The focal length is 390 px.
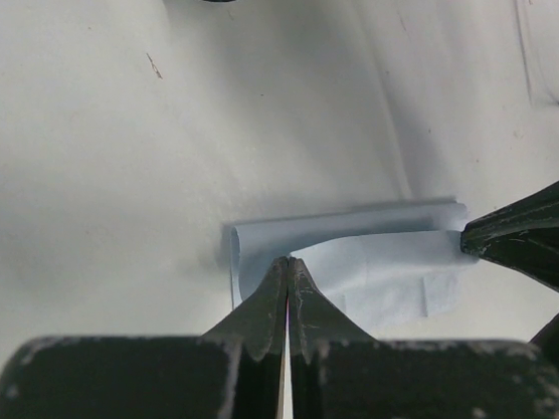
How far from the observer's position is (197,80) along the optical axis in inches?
6.32

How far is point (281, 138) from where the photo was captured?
0.581 ft

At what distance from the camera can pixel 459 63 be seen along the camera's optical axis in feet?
0.735

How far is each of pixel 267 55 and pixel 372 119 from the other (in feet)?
0.204

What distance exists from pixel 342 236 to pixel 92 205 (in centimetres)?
10.9

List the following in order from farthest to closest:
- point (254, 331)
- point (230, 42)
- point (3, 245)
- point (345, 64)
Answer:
point (345, 64)
point (230, 42)
point (3, 245)
point (254, 331)

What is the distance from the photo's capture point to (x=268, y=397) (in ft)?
0.174

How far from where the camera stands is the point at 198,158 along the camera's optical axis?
16.2 cm

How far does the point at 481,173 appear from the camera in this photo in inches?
9.24

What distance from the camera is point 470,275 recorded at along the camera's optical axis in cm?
23.4

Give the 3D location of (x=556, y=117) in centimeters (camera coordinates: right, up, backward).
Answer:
(19.3, 6.5, -26.5)

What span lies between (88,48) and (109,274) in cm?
8.3

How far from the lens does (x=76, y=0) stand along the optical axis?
14.2 centimetres

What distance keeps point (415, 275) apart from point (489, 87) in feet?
0.418

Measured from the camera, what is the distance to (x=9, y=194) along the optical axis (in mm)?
135

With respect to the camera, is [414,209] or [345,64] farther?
[414,209]

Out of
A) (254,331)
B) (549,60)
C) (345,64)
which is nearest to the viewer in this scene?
(254,331)

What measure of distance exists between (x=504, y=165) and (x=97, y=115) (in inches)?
9.12

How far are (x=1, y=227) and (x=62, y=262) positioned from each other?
0.073ft

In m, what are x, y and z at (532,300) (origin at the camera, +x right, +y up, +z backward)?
(0.174, -0.063, -0.262)

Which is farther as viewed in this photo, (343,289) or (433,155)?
(433,155)

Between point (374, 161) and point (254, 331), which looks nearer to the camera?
point (254, 331)

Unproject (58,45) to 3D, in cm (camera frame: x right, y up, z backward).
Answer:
(-7.8, 5.8, -14.0)
